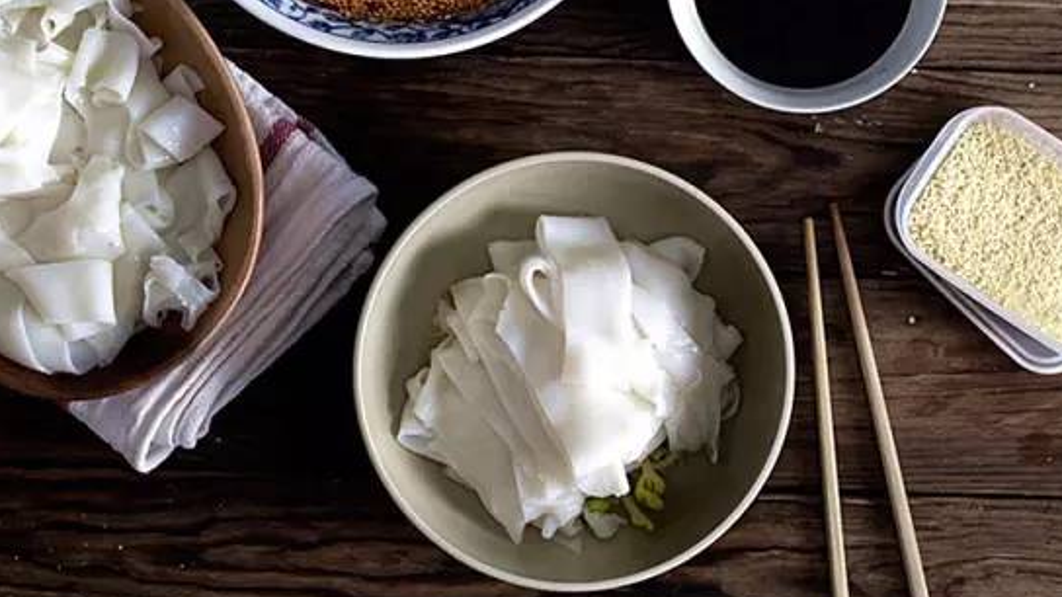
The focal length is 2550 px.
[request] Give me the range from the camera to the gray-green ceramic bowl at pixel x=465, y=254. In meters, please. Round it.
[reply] The z-distance from the camera to the gray-green ceramic bowl at pixel x=465, y=254 is 0.97 m.
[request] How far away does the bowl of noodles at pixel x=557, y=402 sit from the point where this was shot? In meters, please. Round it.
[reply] Relative to the camera, the bowl of noodles at pixel x=557, y=402 sits at a depth of 0.92 m.
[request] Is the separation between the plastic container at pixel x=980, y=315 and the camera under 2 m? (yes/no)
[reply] yes
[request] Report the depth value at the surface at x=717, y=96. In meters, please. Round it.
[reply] Relative to the camera, the surface at x=717, y=96 sits at a depth of 0.98 m.
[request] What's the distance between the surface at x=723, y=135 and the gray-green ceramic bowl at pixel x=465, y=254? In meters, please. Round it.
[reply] Measured in 3D, the distance from the surface at x=723, y=135 to the gray-green ceramic bowl at pixel x=465, y=254 is 0.11 m.
